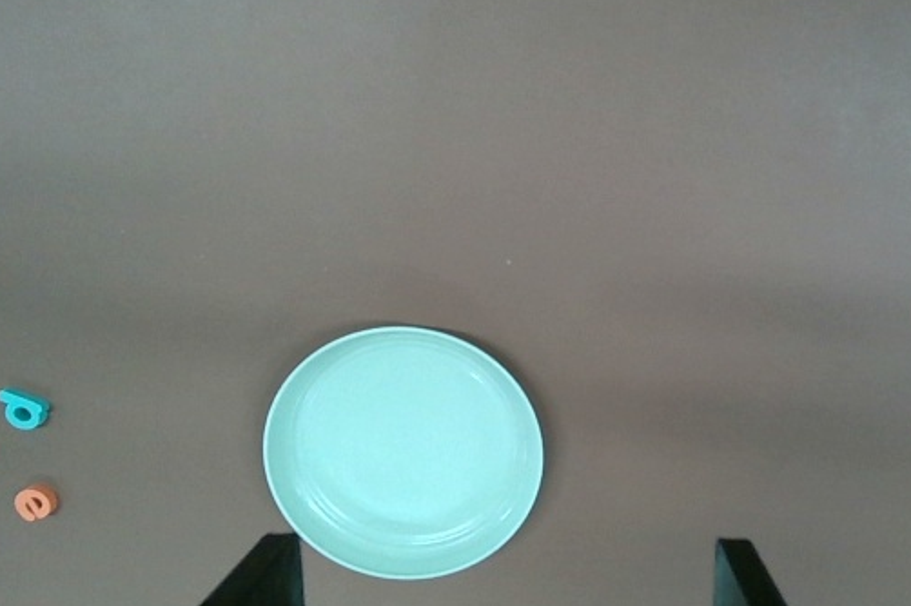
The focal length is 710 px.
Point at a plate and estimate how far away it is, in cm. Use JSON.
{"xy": [401, 436], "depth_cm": 52.0}
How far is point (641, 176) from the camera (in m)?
0.478
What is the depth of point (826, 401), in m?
0.522
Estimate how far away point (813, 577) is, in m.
0.561
